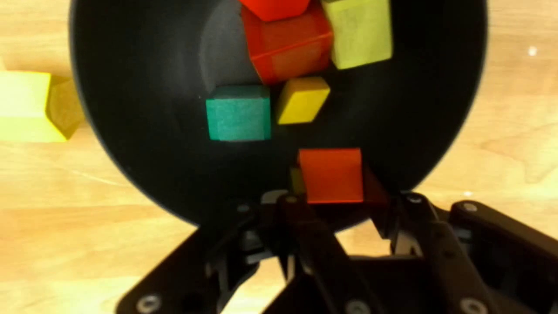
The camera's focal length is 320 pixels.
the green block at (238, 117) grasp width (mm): 33
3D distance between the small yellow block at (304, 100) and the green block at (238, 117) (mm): 36
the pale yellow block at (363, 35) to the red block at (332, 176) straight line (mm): 68
